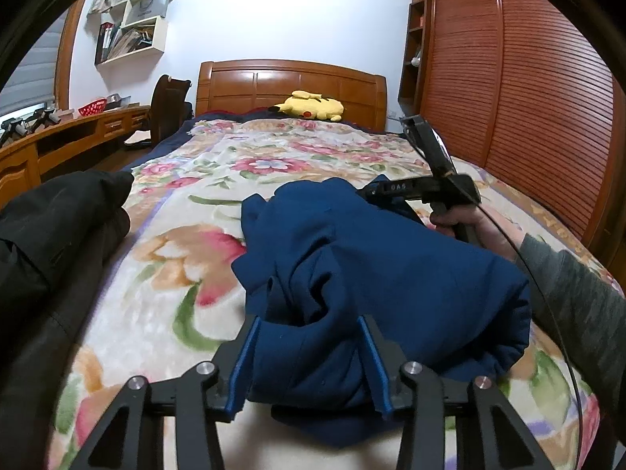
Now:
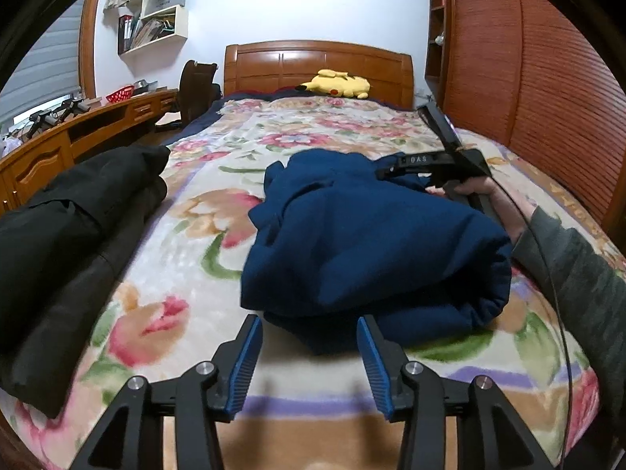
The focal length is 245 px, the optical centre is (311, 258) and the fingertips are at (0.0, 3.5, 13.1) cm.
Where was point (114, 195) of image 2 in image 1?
[63, 237]
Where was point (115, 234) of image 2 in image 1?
[67, 287]
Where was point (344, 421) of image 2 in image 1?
out of view
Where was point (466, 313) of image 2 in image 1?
[488, 365]
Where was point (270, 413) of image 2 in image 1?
out of view
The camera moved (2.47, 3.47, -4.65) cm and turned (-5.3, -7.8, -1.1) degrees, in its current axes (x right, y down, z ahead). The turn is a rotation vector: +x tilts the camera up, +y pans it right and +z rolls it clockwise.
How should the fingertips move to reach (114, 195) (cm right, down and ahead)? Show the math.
Same point in image 1: (63, 237)
Lens distortion: too large to triangulate
Depth ≈ 19.8 cm
Right of the camera ≈ -21.8 cm
Down from the camera ≈ -7.0 cm
From the fingertips = (right, down, depth) - fingertips = (-21.8, -7.0, 19.8) - (0.0, 3.5, 13.1) = (-21.8, -10.5, 6.7) cm
Between the fingers? no
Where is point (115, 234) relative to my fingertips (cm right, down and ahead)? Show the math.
Same point in image 1: (67, 287)
Lens distortion: too large to triangulate
Depth ≈ 20.5 cm
Right of the camera ≈ -21.7 cm
Down from the camera ≈ -2.6 cm
From the fingertips = (right, down, depth) - fingertips = (-21.7, -2.6, 20.5) - (0.0, 3.5, 13.1) = (-21.7, -6.1, 7.4) cm
Between the fingers? no
